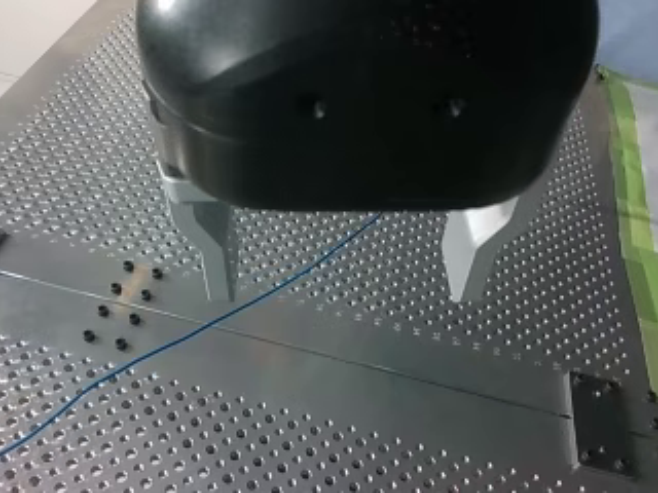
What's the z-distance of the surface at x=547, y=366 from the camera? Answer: 0.624 m
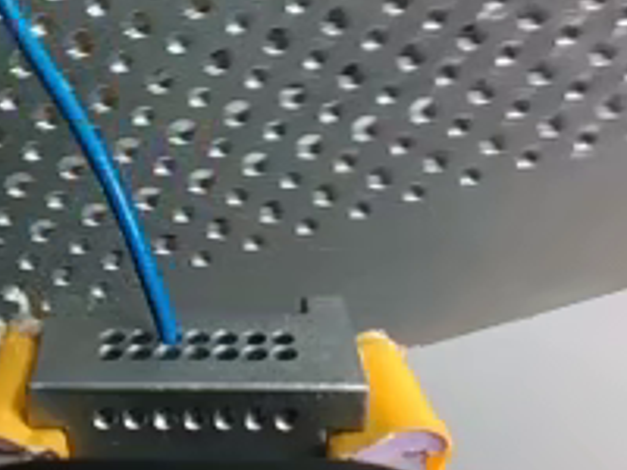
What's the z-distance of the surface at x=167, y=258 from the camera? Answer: 0.341 m
